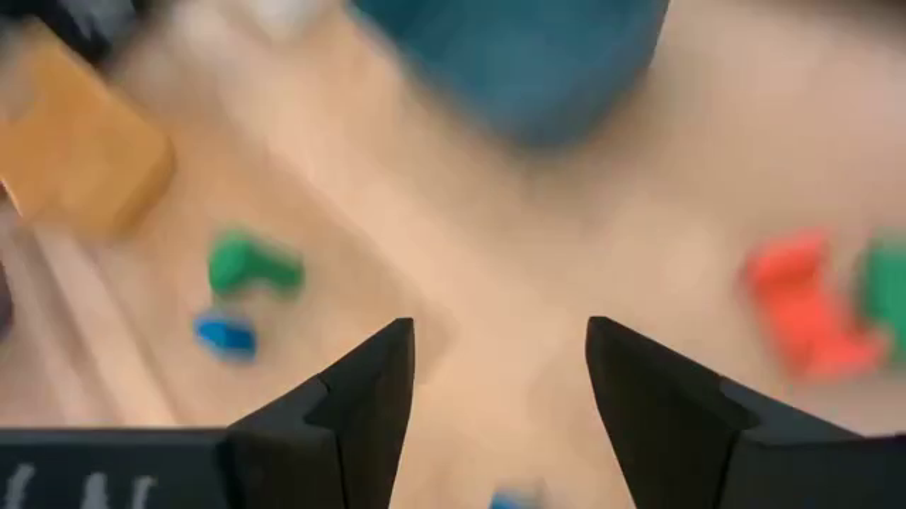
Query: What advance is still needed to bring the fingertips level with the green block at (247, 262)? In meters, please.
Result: 0.184 meters
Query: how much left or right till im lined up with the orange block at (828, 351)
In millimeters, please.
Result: right 151 millimeters
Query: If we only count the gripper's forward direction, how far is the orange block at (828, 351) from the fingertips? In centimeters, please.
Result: 7.3 centimeters
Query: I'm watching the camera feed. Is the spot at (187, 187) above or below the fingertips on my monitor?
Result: above
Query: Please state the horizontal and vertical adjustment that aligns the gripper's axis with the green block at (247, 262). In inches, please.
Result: left 5.8 inches and down 2.0 inches
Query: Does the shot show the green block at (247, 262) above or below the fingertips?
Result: above
